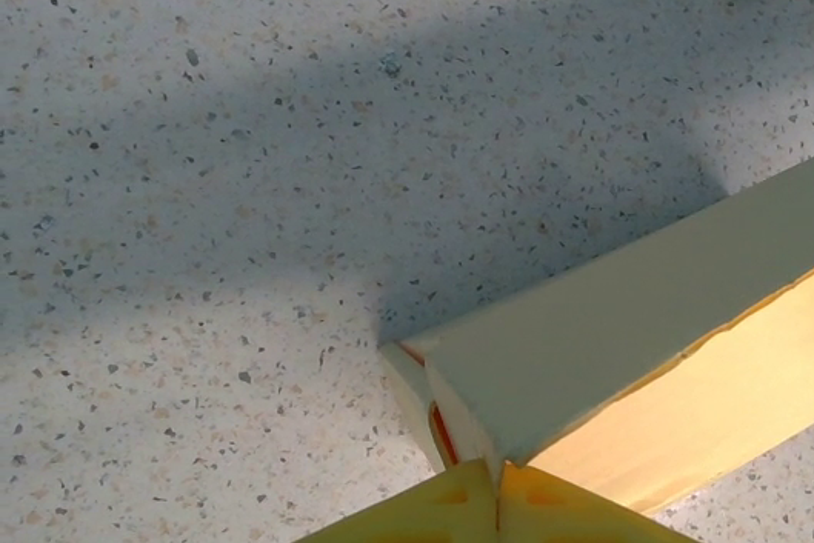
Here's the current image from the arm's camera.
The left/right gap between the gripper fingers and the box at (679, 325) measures 3 centimeters right.
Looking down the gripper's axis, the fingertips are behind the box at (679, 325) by 2 centimeters.
